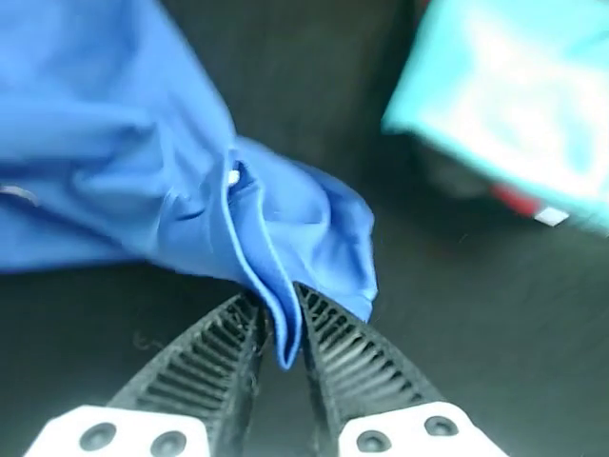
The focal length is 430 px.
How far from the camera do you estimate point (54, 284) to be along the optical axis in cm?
26.9

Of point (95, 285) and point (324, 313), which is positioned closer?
point (324, 313)

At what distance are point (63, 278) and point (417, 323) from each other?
0.781 feet

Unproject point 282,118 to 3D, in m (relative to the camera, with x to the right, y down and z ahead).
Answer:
(-0.012, -0.072, 0.301)

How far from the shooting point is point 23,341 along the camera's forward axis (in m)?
0.26

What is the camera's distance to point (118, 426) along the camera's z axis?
74 millimetres

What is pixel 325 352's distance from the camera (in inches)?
3.87

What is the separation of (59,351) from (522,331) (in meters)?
0.32

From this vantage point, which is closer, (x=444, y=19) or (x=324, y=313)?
(x=324, y=313)

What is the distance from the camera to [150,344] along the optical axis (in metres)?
0.28

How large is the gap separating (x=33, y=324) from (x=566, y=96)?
360 millimetres

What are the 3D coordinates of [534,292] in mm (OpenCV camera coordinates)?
(178, 54, 330)

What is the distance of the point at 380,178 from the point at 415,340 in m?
0.12

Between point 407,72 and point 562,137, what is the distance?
0.10m

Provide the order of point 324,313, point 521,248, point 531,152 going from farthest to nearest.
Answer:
point 521,248 → point 531,152 → point 324,313

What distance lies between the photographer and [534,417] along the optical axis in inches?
12.75

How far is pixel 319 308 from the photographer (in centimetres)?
11.6

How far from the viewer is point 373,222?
12.17 inches

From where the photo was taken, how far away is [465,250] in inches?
12.65

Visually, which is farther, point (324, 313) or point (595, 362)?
point (595, 362)

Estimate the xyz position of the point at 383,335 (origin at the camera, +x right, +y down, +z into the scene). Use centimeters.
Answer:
(6.0, 8.0, 30.6)

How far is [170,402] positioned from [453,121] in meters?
0.22

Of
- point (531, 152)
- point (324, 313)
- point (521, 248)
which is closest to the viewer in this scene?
point (324, 313)
